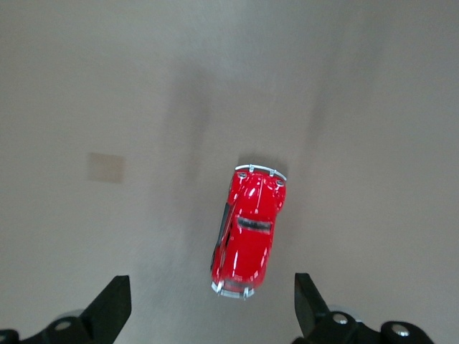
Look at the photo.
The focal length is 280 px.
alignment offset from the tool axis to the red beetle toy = right by 22 millimetres, up by 17 millimetres
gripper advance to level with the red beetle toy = 44 millimetres
